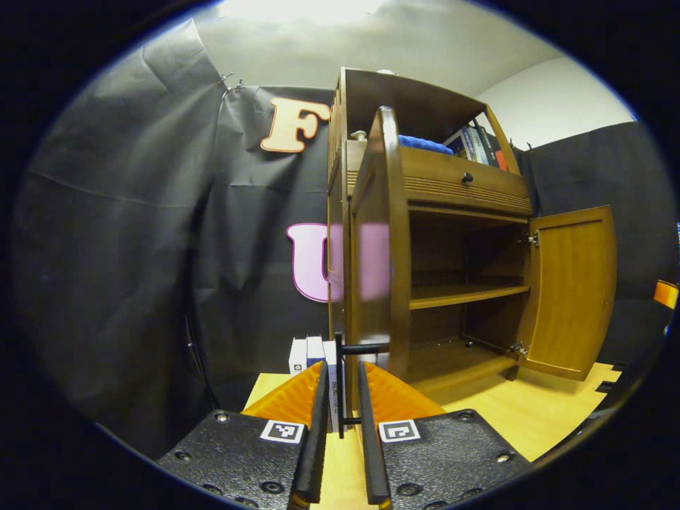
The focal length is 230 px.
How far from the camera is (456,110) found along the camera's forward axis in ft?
2.001

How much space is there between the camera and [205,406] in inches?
17.24

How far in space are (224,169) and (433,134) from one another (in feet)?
2.783

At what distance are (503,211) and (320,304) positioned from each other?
0.641 meters

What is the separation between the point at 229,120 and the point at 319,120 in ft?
1.189

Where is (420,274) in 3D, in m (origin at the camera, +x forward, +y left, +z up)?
(0.774, -0.288, -0.079)

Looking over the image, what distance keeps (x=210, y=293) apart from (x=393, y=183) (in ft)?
1.918

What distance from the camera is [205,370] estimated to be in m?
0.490

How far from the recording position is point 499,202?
451 millimetres

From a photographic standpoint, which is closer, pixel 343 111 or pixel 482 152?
pixel 343 111

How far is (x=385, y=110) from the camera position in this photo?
0.450 ft

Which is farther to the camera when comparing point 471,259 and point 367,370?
point 471,259

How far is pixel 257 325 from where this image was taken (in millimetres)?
682

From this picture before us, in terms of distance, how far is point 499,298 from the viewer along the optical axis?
619 millimetres

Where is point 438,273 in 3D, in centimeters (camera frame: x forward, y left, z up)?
(78.6, -36.9, -7.9)

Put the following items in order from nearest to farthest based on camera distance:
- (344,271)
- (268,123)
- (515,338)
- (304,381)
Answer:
(304,381) → (344,271) → (515,338) → (268,123)

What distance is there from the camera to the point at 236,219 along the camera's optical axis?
2.151 feet

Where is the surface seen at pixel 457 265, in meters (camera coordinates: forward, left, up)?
(0.803, -0.462, -0.048)

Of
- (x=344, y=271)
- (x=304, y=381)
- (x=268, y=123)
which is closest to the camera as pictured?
(x=304, y=381)

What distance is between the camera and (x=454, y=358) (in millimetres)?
639

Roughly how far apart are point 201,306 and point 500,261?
36.30 inches

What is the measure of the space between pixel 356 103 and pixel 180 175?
24.87 inches

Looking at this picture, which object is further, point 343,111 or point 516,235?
point 516,235
